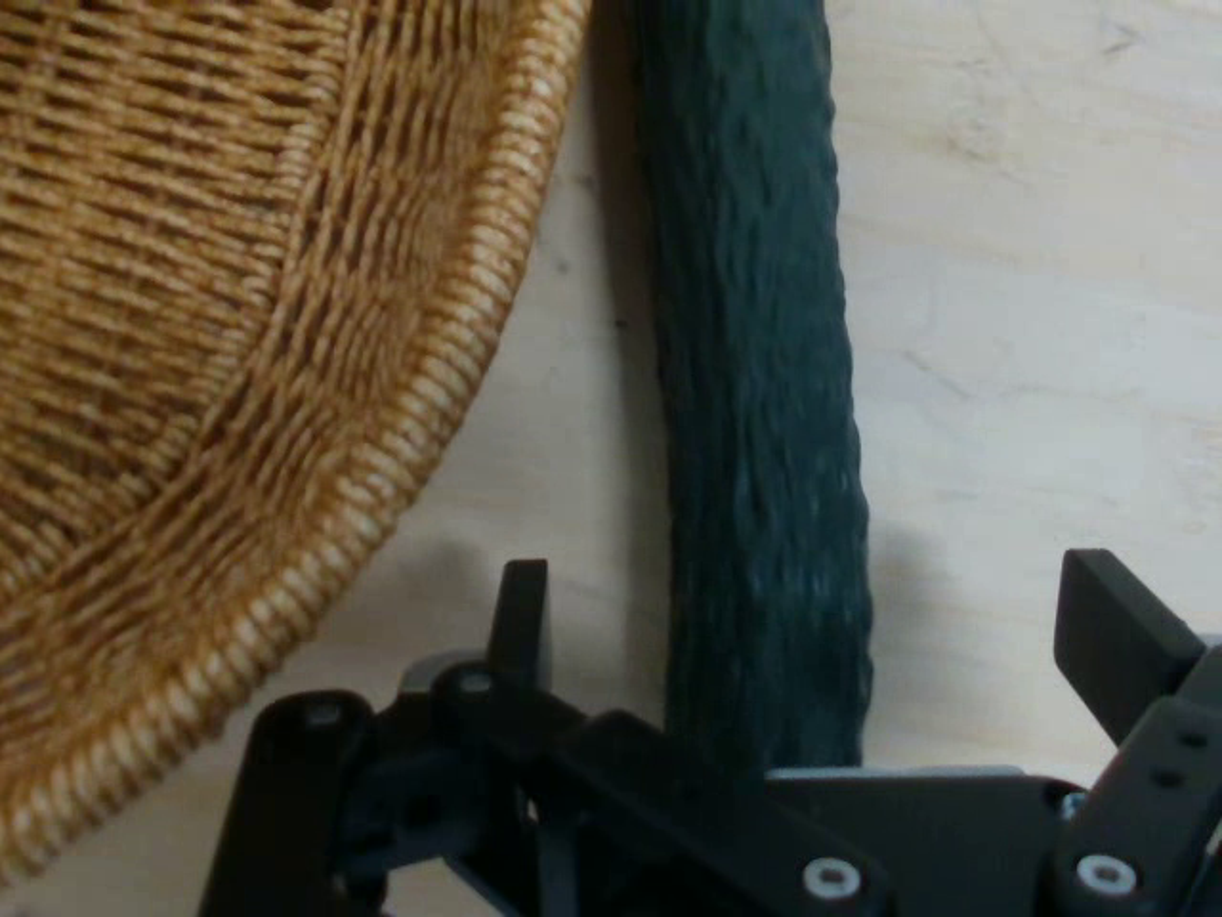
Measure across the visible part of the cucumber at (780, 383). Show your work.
Actual size ≈ 3.4 cm
Edge pixels: (661, 389), (850, 380)
Apparent size = sqrt((850 - 661)^2 + (389 - 380)^2) = 189 px
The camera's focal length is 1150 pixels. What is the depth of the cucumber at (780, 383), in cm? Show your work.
Distance from the camera = focal length * actual size / apparent size = 1150 * 3.4 / 189 = 20.7 cm
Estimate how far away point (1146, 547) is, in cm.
23.9
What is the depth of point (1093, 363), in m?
0.247
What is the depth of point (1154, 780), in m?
0.108
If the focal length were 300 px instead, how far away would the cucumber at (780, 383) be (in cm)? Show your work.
Distance from the camera = focal length * actual size / apparent size = 300 * 3.4 / 189 = 5.4 cm
